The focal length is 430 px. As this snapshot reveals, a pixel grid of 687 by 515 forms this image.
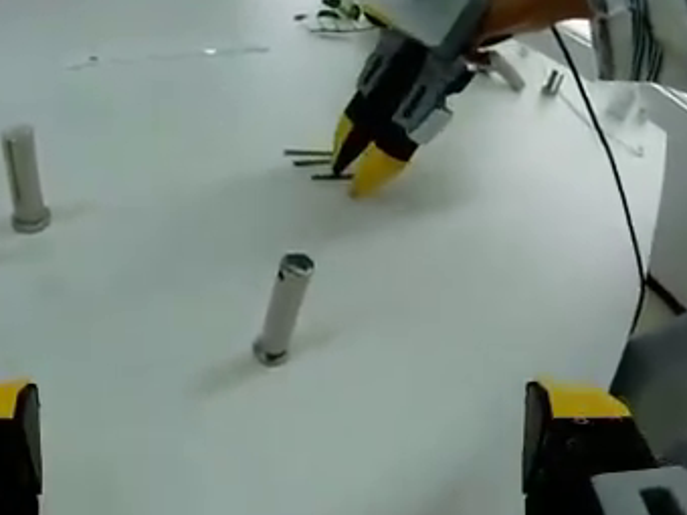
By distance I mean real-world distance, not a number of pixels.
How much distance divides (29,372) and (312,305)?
152 millimetres

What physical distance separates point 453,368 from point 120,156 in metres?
0.27

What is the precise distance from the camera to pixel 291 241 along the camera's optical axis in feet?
0.89

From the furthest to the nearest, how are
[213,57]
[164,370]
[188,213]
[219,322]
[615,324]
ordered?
[213,57]
[615,324]
[188,213]
[219,322]
[164,370]

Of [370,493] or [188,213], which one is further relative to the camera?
[188,213]

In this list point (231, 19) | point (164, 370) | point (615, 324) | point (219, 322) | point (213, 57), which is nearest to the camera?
point (164, 370)

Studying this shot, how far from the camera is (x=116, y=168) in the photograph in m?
0.27

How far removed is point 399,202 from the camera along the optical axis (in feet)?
1.12

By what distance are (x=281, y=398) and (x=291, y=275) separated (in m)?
0.07

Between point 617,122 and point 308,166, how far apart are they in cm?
111.3

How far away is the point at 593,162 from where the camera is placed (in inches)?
24.20

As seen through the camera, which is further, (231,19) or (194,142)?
(231,19)

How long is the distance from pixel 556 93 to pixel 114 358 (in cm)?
109.1

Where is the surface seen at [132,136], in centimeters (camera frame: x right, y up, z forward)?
(-17.0, 9.7, 30.6)

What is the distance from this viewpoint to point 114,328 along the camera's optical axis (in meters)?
0.19

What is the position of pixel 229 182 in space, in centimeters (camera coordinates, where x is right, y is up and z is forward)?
(-8.2, 5.4, 29.8)

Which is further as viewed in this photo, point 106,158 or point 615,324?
point 615,324

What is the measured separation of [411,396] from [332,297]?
0.07 m

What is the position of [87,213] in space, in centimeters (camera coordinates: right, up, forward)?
(-15.9, 2.5, 23.3)

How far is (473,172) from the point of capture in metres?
0.43

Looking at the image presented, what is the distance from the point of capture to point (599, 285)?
342 mm

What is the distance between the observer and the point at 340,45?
2.202 ft

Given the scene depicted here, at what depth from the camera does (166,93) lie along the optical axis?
0.38 m
